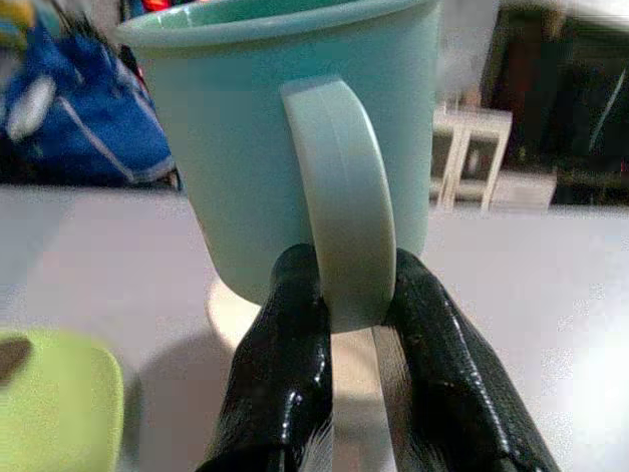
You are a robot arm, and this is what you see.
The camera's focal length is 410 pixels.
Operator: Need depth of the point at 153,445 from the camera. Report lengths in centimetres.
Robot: roughly 20.9 centimetres
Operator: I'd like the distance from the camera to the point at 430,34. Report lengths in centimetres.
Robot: roughly 9.6 centimetres
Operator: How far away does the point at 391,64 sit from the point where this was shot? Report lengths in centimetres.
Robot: roughly 8.7 centimetres
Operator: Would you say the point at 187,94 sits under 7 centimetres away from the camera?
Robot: no
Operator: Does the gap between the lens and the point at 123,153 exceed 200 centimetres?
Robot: no
